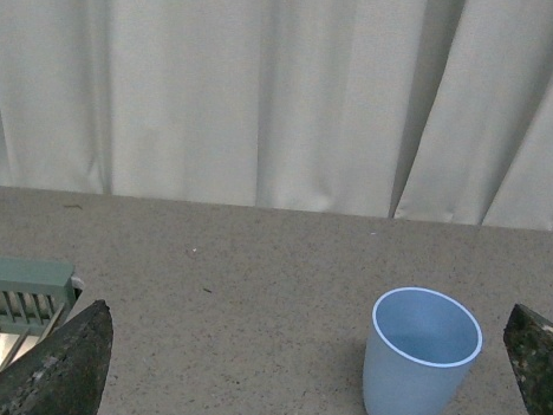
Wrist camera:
Work out how far the point at <40, 83> is from the camera's viewpoint. Answer in mm. Just the number.
582
Camera-to-point at <225, 33> range? Answer in mm. Just the number.
544
how far away is the point at <407, 32> from the camera in this shot
Answer in mm. Just the number.
535
camera to the point at <46, 395> distance pls
Answer in mm. Just the number.
71
how far between the point at <46, 395> and the point at <407, 32>
Answer in mm. Just the number.
545
Next, the distance between the point at <225, 33> and the point at <529, 166>. Answer in mm. Just the number.
416
For this image, determine the depth of the point at <167, 401>. Answer in mm. Just the number.
386
Report the depth value at the point at <337, 268>. Answer in mm. Just the number.
561
